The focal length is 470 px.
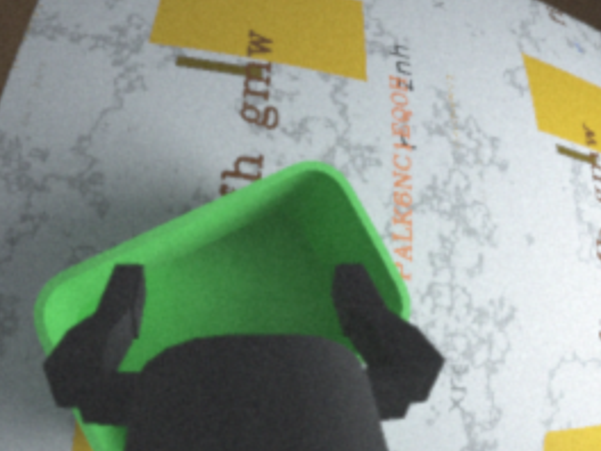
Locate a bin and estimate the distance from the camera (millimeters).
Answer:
(233, 274), 286 millimeters

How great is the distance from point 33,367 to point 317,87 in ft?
0.909

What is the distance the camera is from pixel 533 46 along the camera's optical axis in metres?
0.435

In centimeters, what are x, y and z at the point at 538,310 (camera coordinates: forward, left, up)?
(34.9, -19.7, -6.8)

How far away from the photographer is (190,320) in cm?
27.2

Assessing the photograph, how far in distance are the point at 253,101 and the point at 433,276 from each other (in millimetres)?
179

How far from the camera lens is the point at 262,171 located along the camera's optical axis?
313mm

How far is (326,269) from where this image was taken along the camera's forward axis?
0.990 feet

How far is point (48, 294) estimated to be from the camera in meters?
0.184

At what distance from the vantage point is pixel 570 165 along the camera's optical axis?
1.320ft

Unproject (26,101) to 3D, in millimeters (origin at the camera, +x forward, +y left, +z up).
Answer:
(279, 189, 88)

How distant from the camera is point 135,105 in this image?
30.0 centimetres

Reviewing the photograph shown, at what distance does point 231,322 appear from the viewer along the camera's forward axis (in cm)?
27.8
